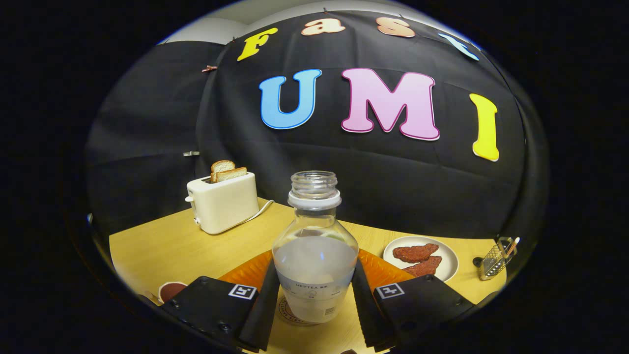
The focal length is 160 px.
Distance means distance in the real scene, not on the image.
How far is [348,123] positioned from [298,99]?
244mm

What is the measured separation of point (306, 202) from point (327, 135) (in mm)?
516

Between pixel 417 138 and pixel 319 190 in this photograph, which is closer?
pixel 319 190

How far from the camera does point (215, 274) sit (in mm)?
230

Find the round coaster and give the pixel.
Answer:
(290, 314)

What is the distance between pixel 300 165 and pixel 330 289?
0.574 meters

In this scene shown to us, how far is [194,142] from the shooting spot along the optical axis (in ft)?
2.712

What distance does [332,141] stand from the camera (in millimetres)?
560

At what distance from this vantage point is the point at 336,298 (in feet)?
0.322

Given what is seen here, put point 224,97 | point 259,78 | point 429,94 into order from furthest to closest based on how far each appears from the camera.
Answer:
point 224,97
point 259,78
point 429,94

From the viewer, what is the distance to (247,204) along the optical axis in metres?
0.472

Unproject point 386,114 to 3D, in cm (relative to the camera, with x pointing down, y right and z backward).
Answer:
(-26.5, 23.0, -46.1)

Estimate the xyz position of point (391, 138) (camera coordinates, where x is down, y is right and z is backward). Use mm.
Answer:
(-171, 243, -477)

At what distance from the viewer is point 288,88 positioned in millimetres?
572

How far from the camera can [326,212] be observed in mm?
96

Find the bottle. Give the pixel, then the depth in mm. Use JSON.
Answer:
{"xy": [314, 255], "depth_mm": 91}

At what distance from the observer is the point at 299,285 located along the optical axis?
3.44 inches

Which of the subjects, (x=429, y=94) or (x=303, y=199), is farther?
(x=429, y=94)

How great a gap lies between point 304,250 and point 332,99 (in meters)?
0.590
